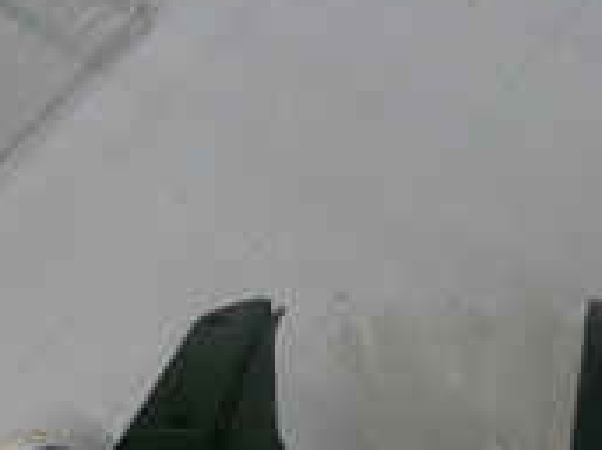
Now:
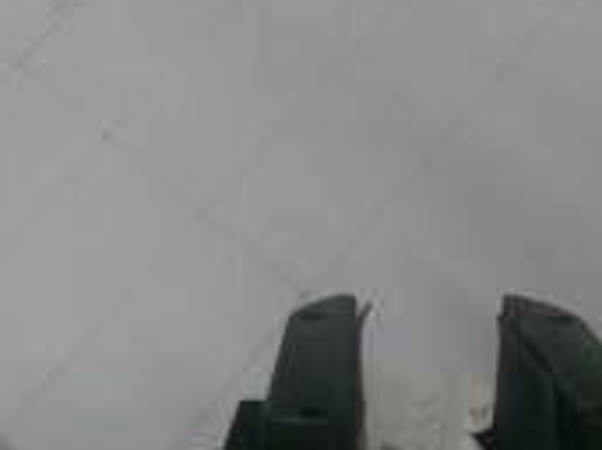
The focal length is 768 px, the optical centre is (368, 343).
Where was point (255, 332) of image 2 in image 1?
[302, 328]
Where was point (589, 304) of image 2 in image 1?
[576, 279]
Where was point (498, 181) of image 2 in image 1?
[492, 195]
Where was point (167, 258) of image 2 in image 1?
[230, 280]
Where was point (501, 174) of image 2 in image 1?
[494, 189]
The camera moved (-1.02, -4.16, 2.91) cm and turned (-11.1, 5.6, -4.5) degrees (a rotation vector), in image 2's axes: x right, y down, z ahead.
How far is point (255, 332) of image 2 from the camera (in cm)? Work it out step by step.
Match in image 1: (302, 328)
Lens distortion: small
Without the rotation = (302, 328) rotated by (11.1, -5.6, 4.5) degrees = (230, 167)
Parallax in y = 167 − 332 = -165 px
Pixels from centre = 167 − 343 = -176 px
Depth = (focal length × move down − pixels from centre × move ahead) ÷ parallax = (768 × (-4.16) − (-176) × 2.91) ÷ (-165) = (-3194.88 − (-512.16)) ÷ (-165) = -2682.72 ÷ (-165) = 16.3 cm
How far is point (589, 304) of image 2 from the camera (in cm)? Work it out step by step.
Match in image 1: (576, 279)
Lens distortion: small
Without the rotation = (576, 279) rotated by (11.1, -5.6, 4.5) degrees = (513, 142)
Parallax in y = 142 − 304 = -162 px
Pixels from centre = 142 − 343 = -201 px
Depth = (focal length × move down − pixels from centre × move ahead) ÷ parallax = (768 × (-4.16) − (-201) × 2.91) ÷ (-162) = (-3194.88 − (-584.91)) ÷ (-162) = -2609.97 ÷ (-162) = 16.1 cm
